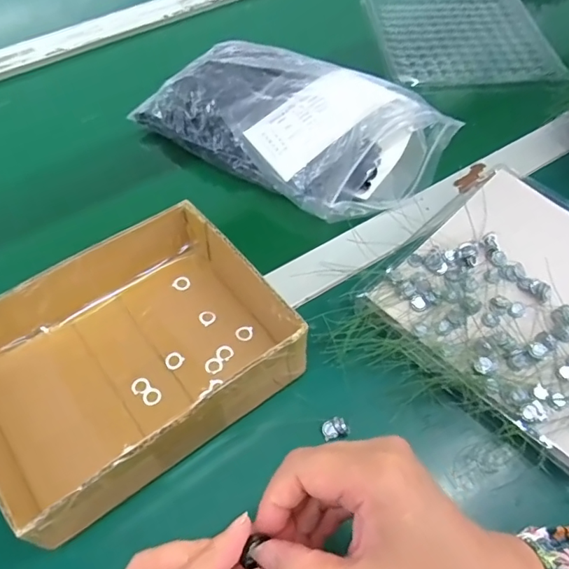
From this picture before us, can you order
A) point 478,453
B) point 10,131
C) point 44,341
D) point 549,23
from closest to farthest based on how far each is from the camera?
point 478,453 < point 44,341 < point 10,131 < point 549,23

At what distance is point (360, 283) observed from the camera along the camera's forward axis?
0.40 m

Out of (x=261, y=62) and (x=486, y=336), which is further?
(x=261, y=62)

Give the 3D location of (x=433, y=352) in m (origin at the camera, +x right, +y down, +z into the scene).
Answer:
(0.111, 0.051, 0.362)

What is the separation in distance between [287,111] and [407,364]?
0.908 ft

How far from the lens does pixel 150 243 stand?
0.39 meters

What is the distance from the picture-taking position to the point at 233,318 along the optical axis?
0.39 m

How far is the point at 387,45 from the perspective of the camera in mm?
635

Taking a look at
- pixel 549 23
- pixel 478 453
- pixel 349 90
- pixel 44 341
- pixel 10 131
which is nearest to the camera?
pixel 478 453

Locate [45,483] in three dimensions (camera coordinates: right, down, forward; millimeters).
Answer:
(-156, 131, 311)

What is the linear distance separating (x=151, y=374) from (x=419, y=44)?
535 millimetres

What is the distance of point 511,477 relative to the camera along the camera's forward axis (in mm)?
330

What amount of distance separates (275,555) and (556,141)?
0.51 metres

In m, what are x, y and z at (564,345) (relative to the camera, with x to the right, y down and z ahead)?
(0.205, 0.045, 0.358)

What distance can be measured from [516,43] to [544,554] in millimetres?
645

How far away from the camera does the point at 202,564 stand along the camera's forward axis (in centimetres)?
19.3

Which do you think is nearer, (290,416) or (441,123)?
(290,416)

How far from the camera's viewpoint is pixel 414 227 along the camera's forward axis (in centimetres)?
41.8

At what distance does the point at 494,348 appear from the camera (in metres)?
0.35

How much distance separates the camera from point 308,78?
0.50 m

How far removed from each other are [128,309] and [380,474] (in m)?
0.26

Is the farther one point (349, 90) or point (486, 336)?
point (349, 90)

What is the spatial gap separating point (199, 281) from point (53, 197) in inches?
13.14
